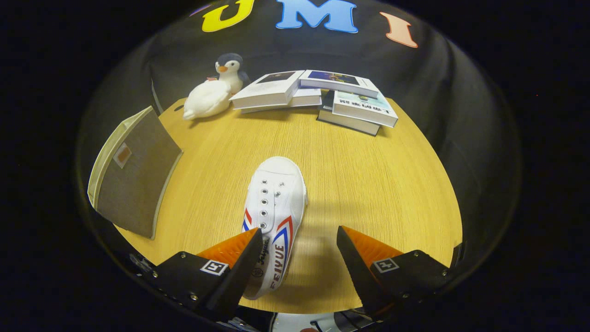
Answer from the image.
1. Which object lies further away from the lens, the point at [415, 204] or the white shoe located at [276, 202]? Format: JSON
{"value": "point at [415, 204]"}
2. what's the real distance the white shoe located at [276, 202] to the point at [350, 174]
Use cm. Format: JSON
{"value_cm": 15.9}
3. Let me know the depth of the point at [291, 211]. Use cm. Format: JSON
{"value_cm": 19.0}
